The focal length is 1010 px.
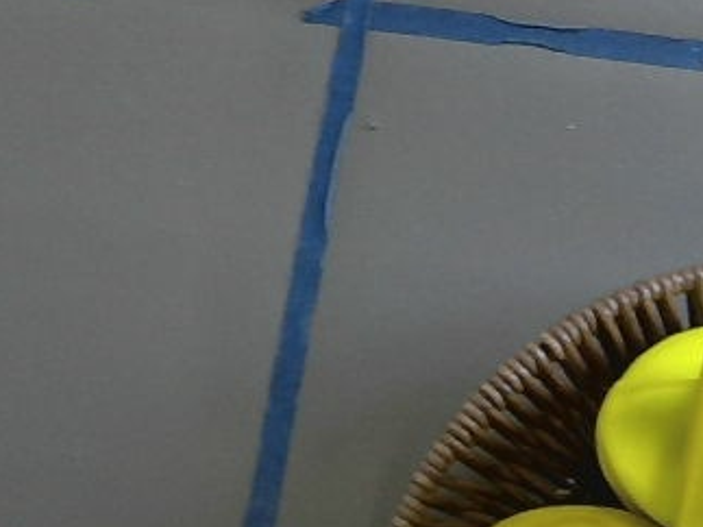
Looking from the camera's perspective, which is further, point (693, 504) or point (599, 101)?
point (599, 101)

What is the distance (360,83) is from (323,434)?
0.377 feet

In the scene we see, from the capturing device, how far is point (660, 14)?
323 mm

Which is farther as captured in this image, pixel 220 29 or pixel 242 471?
pixel 220 29

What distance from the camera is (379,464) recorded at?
1.034 ft

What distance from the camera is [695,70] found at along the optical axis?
31.9cm

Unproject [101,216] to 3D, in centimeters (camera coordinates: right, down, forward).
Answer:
(-8.1, -1.5, 34.4)

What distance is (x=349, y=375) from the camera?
32.2 centimetres

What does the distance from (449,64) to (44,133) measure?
0.448ft

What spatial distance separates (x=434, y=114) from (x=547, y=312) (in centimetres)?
7.5

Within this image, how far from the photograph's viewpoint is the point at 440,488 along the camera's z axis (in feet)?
0.903

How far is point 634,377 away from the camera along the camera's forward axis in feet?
0.836

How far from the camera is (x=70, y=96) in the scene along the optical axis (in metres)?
0.353

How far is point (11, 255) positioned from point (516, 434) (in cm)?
17.8

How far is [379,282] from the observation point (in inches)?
12.78

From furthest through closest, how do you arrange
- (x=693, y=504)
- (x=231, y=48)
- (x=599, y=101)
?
(x=231, y=48)
(x=599, y=101)
(x=693, y=504)

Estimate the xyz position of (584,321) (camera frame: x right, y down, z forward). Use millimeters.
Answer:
(63, 16, 269)

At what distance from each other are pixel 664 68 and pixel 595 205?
51 mm

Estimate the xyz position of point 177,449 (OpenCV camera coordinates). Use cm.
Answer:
(-5.5, 5.9, 32.8)

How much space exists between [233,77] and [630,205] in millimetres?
137

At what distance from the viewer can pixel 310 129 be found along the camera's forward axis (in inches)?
13.26

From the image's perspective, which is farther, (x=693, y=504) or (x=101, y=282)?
(x=101, y=282)

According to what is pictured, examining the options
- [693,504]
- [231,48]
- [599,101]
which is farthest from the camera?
[231,48]
